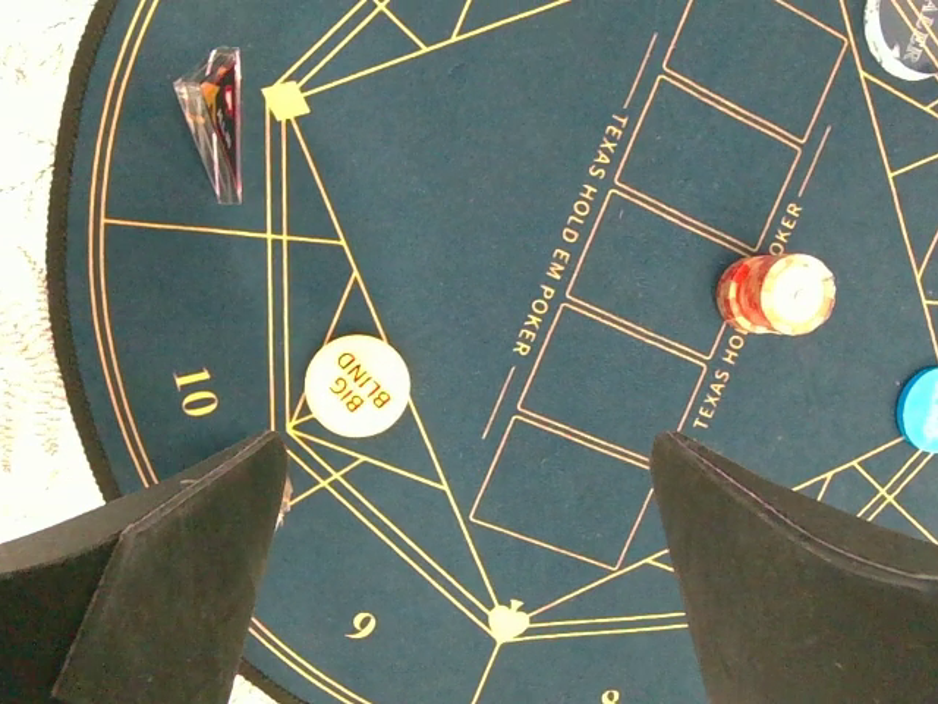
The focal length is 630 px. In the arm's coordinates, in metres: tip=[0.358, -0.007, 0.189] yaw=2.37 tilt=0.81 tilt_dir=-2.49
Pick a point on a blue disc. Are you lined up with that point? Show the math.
Blue disc: pixel (937, 407)
Going straight down, the gripper lands at: (424, 372)
Error right in the picture ≈ 0.293 m
Error up in the picture ≈ -0.025 m
Picture right, in the arm's axes = (cos(yaw), sin(yaw)) = (cos(2.37), sin(2.37)) = (-0.717, 0.697)
Picture up, in the arm's axes = (-sin(yaw), cos(yaw)) = (-0.697, -0.717)
Move = error right × picture right + error up × picture up = 0.293 × (-0.717, 0.697) + (-0.025) × (-0.697, -0.717) = (-0.193, 0.222) m
Target = tip + move = (0.358, -0.007) + (-0.193, 0.222) = (0.165, 0.215) m
Distance to move = √((-0.193)² + 0.222²) = 0.294 m
Lined up (within 0.02 m)? 0.294 ≥ 0.02, so no
